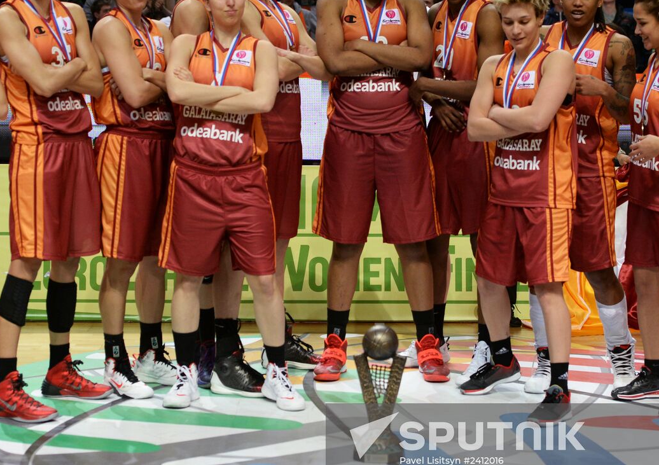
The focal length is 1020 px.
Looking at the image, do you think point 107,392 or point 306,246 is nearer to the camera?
point 107,392

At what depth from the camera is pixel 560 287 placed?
4.84 metres

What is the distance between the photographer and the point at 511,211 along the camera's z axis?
4.82 m

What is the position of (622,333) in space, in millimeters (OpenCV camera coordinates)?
(1511, 522, 5340)

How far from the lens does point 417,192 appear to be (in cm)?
531

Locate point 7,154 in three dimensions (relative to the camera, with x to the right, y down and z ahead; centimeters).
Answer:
(-228, -55, 718)

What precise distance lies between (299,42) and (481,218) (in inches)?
52.9

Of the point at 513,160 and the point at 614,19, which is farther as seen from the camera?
the point at 614,19

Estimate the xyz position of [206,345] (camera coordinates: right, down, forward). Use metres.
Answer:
(-0.66, 0.60, 5.46)

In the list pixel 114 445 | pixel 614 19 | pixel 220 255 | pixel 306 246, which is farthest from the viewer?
pixel 614 19

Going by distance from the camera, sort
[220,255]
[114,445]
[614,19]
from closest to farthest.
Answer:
[114,445], [220,255], [614,19]

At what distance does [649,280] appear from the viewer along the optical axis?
503 cm

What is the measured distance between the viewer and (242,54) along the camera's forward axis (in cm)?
479

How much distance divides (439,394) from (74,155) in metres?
2.14

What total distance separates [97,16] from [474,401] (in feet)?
15.8

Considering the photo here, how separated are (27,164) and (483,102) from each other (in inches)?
84.1

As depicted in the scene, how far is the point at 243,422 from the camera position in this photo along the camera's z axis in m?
4.66

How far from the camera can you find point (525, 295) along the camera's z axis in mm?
7222

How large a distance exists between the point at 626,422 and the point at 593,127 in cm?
143

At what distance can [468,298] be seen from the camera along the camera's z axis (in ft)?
23.6

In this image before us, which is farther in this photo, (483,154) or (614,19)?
(614,19)

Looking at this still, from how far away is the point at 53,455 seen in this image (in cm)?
418

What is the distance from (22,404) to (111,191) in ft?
3.59
